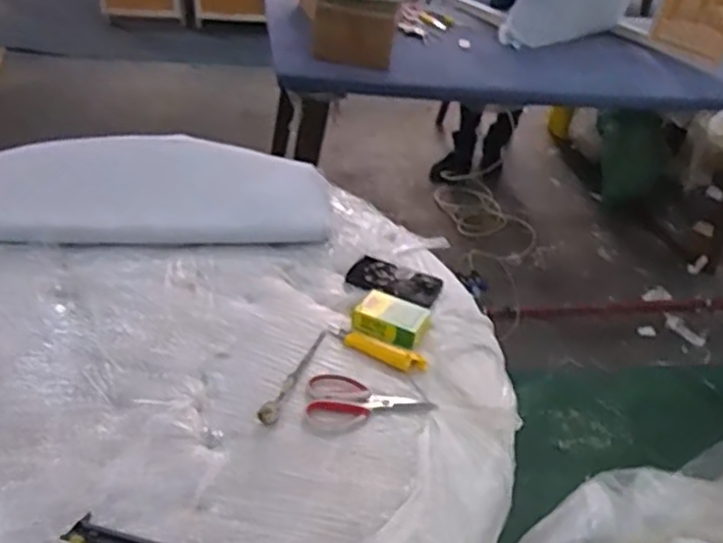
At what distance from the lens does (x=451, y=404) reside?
1008mm

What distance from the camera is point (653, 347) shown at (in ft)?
7.72

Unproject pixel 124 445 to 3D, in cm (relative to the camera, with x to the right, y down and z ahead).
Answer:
(-31.0, 23.0, 89.6)

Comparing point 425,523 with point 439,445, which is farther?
point 439,445

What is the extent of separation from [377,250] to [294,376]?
0.36 meters

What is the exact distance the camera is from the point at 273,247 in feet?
4.21

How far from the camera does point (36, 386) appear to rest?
3.195ft

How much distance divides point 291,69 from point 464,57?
2.147 ft

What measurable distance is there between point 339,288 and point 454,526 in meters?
0.51

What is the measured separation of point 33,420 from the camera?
91.7 centimetres

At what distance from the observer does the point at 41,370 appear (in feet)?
3.27

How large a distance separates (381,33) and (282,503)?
159.0 centimetres

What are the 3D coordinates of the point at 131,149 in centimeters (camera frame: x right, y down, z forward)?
(-45.6, -23.5, 143.0)

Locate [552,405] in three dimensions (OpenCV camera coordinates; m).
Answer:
(0.593, 0.419, 2.080)

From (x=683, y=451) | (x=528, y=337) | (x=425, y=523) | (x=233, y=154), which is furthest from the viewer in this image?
(x=528, y=337)

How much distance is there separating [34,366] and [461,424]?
2.038 ft

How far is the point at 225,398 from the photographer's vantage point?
39.38 inches

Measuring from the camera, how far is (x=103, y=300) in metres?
1.13

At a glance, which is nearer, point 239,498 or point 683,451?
point 239,498

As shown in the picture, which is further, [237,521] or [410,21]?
[410,21]

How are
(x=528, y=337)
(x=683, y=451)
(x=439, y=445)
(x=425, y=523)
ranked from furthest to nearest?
1. (x=528, y=337)
2. (x=683, y=451)
3. (x=439, y=445)
4. (x=425, y=523)

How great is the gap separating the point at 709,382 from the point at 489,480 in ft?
5.16

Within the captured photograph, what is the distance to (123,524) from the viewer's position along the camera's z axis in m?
0.81
